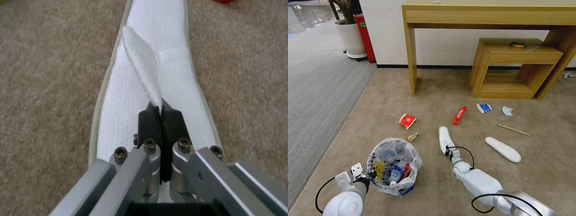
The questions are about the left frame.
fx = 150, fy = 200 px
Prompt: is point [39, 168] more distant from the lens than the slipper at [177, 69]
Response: no

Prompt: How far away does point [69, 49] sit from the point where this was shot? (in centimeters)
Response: 17.8

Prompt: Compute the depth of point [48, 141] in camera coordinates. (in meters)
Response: 0.128

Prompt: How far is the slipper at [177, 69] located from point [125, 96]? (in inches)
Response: 2.7

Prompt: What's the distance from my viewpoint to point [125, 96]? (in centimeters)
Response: 15.3

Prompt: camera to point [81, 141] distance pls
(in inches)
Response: 5.2

